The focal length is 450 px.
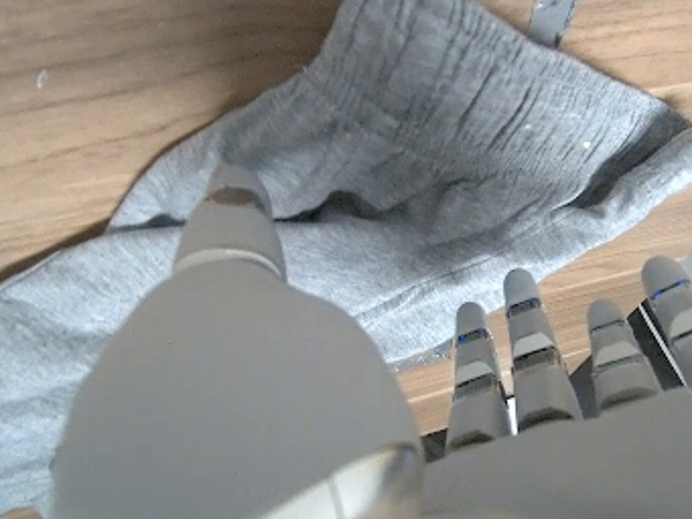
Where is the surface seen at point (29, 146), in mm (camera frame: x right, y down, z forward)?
(-95, -30, 161)

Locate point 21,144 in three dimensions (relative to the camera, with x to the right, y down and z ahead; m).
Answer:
(-0.097, -0.030, 0.160)

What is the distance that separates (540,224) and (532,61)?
0.217ft

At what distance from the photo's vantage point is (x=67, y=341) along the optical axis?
8.41 inches

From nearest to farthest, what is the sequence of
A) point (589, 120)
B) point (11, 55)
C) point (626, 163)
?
1. point (11, 55)
2. point (589, 120)
3. point (626, 163)

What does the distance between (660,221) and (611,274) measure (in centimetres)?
5.9

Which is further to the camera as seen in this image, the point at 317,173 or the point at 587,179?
the point at 587,179

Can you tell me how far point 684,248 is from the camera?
33.3 cm

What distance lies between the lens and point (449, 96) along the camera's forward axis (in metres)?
0.155

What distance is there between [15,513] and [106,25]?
0.469 metres

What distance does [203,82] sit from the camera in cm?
15.9

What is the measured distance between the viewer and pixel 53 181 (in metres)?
0.173

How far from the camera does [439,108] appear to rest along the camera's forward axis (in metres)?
0.158

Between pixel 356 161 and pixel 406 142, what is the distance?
1.9 centimetres

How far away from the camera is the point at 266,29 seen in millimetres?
151

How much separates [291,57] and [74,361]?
157mm

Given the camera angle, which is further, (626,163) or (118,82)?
(626,163)

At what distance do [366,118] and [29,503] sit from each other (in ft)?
1.440

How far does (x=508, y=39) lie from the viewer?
0.145 metres

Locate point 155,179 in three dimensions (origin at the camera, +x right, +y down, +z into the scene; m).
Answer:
(-0.065, -0.024, 0.176)

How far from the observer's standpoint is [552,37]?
170 millimetres

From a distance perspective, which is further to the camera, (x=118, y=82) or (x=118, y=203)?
(x=118, y=203)

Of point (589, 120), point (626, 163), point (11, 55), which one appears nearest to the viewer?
point (11, 55)
